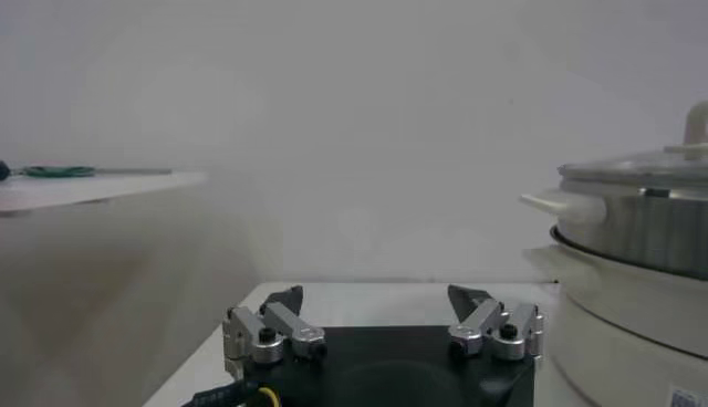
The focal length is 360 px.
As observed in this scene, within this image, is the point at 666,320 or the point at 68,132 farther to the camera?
the point at 68,132

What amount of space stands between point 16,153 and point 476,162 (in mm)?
853

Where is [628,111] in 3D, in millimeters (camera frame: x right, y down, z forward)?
(464, -164, 615)

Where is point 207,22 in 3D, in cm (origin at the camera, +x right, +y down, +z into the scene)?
(-25.9, -31.8, 62.2)

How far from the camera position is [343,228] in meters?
0.674

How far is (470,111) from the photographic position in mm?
627

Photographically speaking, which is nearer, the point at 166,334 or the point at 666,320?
the point at 666,320

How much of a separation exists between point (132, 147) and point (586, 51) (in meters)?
0.818

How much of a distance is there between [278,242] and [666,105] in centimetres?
72.0

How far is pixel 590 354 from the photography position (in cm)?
32.8

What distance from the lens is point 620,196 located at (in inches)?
11.28

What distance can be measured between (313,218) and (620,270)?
484 millimetres

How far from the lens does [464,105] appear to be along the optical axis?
24.63 inches

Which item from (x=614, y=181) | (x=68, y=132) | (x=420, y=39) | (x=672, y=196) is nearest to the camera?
(x=672, y=196)

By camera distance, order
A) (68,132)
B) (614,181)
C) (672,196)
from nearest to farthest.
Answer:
1. (672,196)
2. (614,181)
3. (68,132)

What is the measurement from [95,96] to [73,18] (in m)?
0.134

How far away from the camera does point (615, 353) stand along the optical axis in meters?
0.303

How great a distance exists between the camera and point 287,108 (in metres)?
0.642

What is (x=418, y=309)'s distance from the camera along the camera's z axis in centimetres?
55.7

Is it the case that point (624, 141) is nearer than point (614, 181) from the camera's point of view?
No

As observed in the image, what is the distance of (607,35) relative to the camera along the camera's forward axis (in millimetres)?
597

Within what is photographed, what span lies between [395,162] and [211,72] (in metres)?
0.360

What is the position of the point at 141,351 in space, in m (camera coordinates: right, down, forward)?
(-0.446, 0.297, 0.742)
